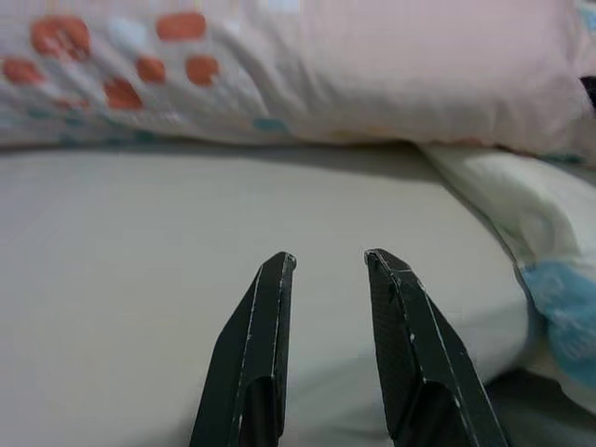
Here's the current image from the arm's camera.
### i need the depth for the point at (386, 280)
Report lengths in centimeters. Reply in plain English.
Roughly 9.0 cm.

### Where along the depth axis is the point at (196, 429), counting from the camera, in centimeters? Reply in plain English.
Close to 6.1 cm.

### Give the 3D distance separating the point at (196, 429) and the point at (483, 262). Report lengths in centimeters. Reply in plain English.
It's about 26.8 cm.

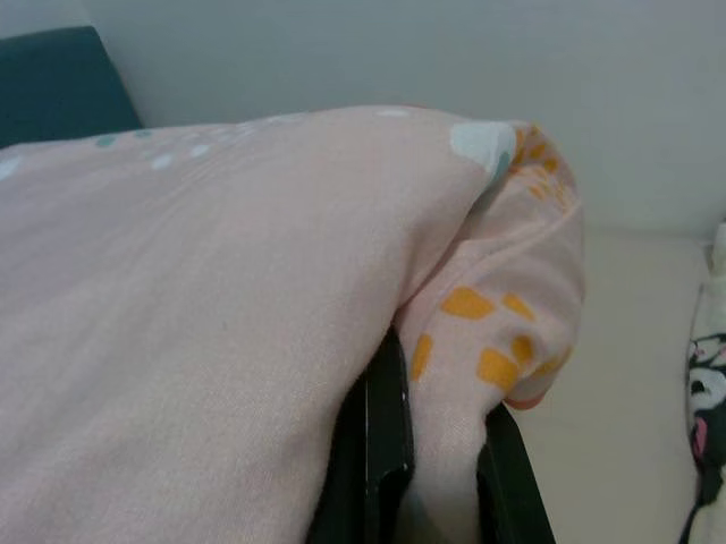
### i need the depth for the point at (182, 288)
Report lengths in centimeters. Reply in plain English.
Roughly 9.5 cm.

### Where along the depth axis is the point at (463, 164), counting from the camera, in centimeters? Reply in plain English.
Close to 11.4 cm.

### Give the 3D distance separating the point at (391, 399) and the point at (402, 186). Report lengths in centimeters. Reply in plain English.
It's about 5.1 cm.

